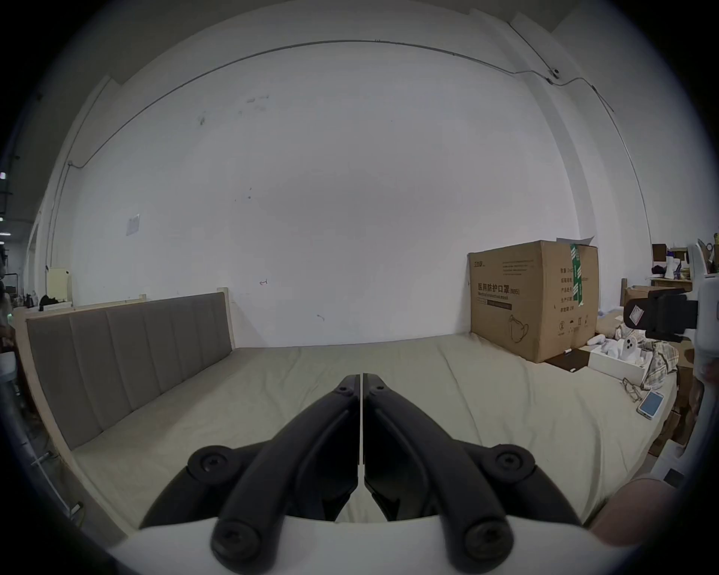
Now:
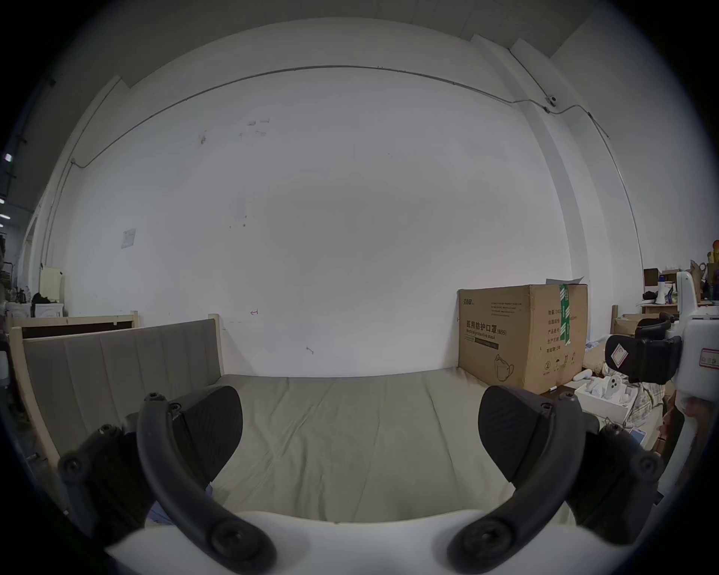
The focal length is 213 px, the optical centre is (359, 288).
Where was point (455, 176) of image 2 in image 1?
[460, 142]
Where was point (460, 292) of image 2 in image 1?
[469, 255]
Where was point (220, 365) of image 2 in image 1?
[231, 338]
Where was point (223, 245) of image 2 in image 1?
[229, 219]
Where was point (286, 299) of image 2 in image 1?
[295, 267]
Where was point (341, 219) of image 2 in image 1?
[347, 185]
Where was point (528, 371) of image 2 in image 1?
[544, 329]
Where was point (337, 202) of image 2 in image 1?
[342, 169]
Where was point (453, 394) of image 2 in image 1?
[468, 356]
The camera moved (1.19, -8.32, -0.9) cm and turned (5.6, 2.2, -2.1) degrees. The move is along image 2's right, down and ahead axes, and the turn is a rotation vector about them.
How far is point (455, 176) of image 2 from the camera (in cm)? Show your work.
In image 1: (460, 142)
Lens distortion: too large to triangulate
Depth ≈ 132.4 cm
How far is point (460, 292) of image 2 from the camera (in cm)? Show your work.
In image 1: (469, 255)
Lens distortion: too large to triangulate
Depth ≈ 126.8 cm
